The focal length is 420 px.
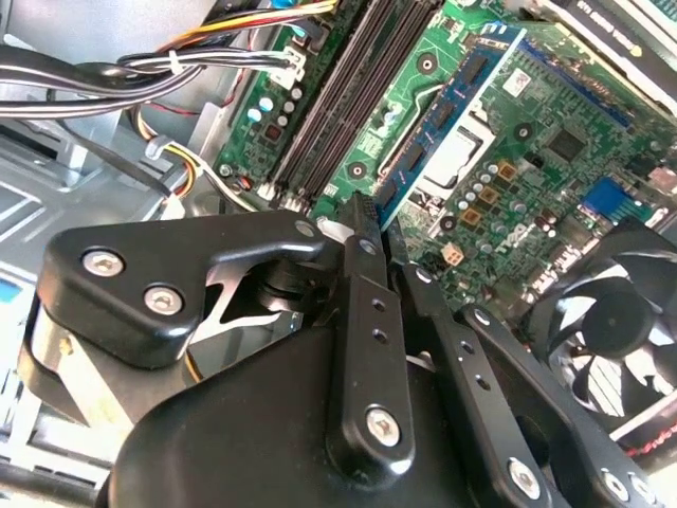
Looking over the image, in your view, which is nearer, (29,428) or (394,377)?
(394,377)

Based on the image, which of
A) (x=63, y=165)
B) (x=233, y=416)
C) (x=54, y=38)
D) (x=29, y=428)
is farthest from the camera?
(x=63, y=165)

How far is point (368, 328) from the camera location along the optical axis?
0.087m

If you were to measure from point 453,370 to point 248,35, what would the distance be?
0.224m

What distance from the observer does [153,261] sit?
0.080 metres

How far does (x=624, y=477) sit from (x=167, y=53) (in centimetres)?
21.4

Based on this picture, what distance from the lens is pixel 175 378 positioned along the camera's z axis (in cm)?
7.4

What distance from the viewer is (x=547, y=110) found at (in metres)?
0.253

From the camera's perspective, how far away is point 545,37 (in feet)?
0.621

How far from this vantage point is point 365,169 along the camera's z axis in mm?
271

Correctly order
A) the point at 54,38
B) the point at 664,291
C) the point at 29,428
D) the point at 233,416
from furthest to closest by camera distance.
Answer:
the point at 54,38 → the point at 664,291 → the point at 29,428 → the point at 233,416

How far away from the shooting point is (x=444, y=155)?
10.19 inches

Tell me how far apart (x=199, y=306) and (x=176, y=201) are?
157mm

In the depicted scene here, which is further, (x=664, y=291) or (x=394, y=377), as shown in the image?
(x=664, y=291)

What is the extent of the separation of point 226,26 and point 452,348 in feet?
0.553

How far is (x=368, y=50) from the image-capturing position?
0.230 meters

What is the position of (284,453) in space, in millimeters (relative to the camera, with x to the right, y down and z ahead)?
(-8, 30, 62)

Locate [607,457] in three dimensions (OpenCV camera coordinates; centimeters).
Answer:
(5.7, 4.3, 8.7)

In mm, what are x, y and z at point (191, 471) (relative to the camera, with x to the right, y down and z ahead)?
(-19, 29, 54)

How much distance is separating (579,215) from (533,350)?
0.333 feet

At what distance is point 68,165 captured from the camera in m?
0.272

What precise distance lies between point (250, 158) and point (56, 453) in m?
0.184

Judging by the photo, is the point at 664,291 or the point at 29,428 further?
the point at 664,291
